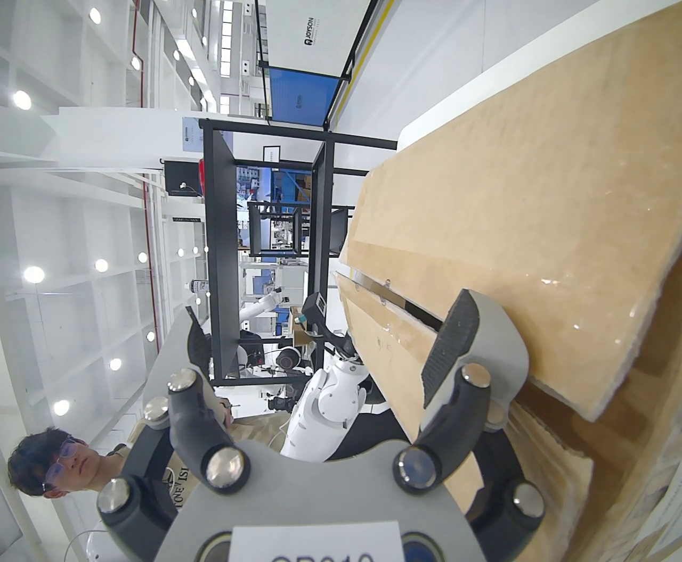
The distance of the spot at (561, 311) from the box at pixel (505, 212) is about 4 centimeters.
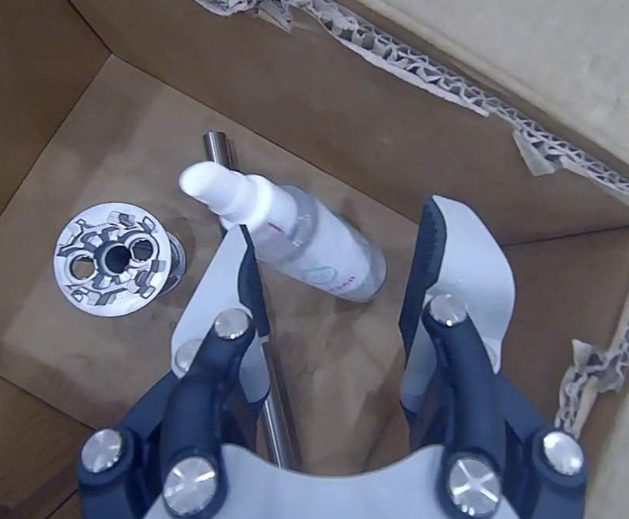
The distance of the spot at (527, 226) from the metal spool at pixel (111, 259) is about 21 centimeters.
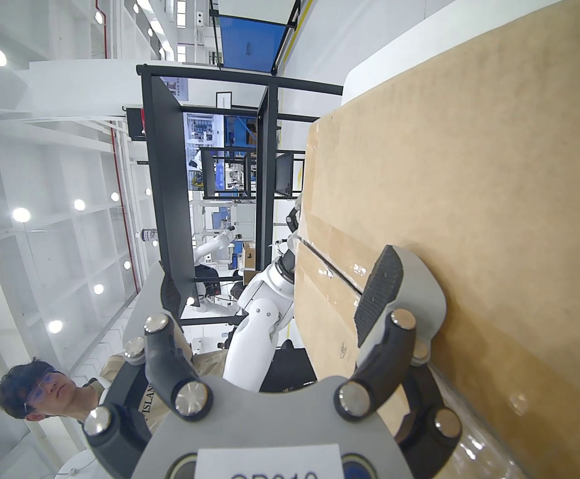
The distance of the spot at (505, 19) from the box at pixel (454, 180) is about 23 centimeters.
